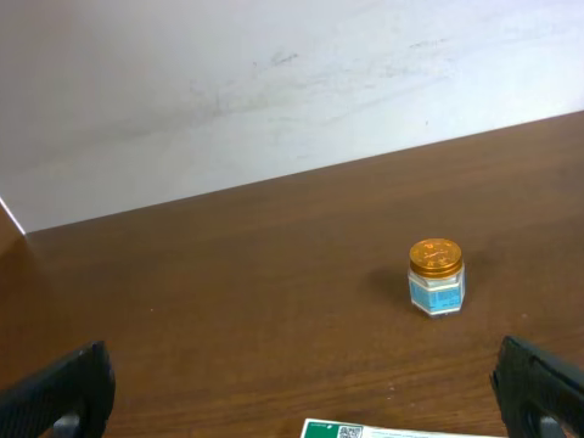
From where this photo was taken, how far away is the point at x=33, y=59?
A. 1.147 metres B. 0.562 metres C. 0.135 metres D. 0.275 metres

B

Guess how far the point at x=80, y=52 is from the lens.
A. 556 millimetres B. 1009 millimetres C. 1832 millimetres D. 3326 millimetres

A

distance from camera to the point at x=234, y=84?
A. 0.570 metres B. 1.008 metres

A

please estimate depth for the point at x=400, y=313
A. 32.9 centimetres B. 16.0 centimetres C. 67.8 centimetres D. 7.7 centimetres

A

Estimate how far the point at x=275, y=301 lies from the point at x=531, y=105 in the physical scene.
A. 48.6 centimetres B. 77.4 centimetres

A

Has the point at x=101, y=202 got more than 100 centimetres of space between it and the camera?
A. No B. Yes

A

